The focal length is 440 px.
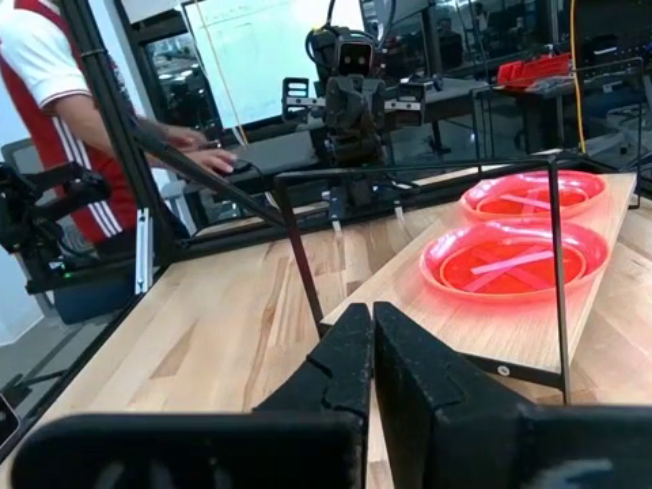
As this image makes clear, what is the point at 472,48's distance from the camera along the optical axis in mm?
2663

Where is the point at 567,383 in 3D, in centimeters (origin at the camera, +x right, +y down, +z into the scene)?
(14.7, 8.5, 26.7)

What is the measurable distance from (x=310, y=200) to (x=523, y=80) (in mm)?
1855

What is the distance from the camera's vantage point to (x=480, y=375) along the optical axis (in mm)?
68

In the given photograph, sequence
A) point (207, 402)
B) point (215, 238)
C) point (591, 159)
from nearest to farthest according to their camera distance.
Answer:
point (207, 402)
point (591, 159)
point (215, 238)

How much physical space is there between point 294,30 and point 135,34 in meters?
1.11

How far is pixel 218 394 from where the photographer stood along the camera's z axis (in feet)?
1.33

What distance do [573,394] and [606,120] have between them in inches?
132.84

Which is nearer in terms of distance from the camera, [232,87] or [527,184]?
[527,184]

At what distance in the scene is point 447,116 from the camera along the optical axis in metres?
1.05

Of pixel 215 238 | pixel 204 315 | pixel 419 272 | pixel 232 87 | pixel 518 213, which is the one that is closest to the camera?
pixel 419 272

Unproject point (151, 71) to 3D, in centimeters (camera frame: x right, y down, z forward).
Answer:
(-124.5, -123.5, 314.4)

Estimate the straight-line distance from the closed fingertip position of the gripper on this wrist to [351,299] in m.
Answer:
0.31

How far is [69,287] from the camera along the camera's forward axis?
0.85m

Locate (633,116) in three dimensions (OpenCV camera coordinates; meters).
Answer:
(2.113, -0.882, 2.996)

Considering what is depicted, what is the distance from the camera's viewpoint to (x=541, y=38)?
2.47 meters

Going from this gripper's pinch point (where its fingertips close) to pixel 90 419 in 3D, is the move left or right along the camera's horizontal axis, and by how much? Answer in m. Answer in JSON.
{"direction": "left", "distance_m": 0.030}

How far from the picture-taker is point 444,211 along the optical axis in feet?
2.34

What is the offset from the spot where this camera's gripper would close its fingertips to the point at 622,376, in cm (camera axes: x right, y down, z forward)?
(20.2, 7.6, 20.4)

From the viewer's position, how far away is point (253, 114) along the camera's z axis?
10.390ft

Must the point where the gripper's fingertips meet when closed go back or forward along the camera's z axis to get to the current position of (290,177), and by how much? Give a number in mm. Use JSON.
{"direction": "forward", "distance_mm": 227}

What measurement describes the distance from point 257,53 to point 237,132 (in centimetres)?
56.3

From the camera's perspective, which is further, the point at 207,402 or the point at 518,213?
the point at 518,213

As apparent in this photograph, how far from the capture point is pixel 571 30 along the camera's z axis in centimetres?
216.1

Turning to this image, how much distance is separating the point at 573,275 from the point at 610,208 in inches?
6.42

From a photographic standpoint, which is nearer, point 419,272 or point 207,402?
point 207,402

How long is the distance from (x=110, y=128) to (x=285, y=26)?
8.511 feet
